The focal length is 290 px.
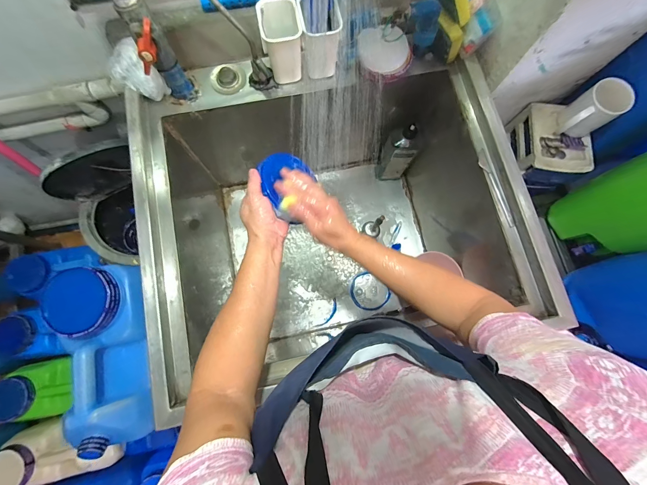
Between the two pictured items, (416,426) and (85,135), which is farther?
(85,135)

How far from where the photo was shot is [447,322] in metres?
0.406

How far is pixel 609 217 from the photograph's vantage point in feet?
2.090

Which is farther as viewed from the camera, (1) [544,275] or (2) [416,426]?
(1) [544,275]

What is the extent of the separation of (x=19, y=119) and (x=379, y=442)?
112.1cm

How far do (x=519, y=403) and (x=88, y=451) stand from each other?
0.623m

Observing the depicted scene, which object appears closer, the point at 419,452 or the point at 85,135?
the point at 419,452

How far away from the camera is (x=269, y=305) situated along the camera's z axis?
0.399m

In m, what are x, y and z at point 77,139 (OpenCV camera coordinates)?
(-0.773, -0.325, 0.899)

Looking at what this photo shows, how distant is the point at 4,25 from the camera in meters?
0.521

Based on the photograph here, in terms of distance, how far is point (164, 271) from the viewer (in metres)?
0.516

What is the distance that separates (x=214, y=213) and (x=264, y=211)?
588mm

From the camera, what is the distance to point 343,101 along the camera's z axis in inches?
24.52

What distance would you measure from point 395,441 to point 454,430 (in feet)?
0.149

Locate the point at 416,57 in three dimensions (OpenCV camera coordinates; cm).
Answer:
(20.7, -41.3, 63.9)

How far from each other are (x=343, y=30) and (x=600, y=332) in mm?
827

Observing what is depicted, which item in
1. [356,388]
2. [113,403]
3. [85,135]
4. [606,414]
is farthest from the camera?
[85,135]

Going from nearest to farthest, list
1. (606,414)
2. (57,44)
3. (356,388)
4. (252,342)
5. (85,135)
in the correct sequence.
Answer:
(606,414) → (356,388) → (252,342) → (57,44) → (85,135)

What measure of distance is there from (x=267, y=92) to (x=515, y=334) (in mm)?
597

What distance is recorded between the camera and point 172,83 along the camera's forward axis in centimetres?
56.2

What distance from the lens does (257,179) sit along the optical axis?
0.443 metres

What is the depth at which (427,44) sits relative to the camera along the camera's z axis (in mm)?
581

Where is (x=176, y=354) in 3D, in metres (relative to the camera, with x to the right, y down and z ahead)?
(-0.249, 0.190, 0.486)
